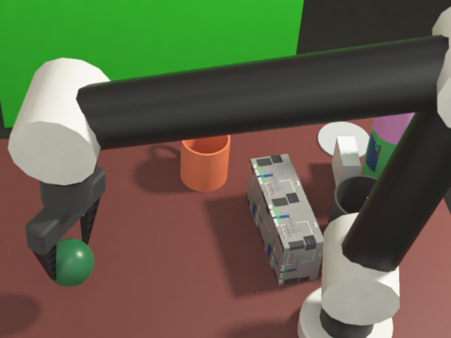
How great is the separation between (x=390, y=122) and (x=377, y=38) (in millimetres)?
1945

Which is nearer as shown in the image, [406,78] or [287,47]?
[406,78]

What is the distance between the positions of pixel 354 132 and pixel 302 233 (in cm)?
33.6

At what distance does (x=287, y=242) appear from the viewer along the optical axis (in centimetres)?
128.1

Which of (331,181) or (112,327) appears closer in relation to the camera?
(112,327)

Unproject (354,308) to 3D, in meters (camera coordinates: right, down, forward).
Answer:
(0.164, 0.178, 1.151)

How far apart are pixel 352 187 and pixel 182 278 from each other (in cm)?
29.1

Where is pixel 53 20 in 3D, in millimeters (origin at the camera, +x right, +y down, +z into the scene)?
(-477, -413, 2519)

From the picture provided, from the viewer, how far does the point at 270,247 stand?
134.4 centimetres

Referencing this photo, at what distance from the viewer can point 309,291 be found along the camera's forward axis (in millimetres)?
1333

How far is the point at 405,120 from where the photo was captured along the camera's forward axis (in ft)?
4.311

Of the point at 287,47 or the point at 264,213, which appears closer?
the point at 264,213

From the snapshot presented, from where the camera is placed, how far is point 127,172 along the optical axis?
1478 millimetres

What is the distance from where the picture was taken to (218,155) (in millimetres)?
1408

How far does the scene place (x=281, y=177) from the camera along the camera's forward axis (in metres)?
1.369

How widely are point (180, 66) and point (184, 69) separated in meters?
0.019

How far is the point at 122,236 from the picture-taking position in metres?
1.385
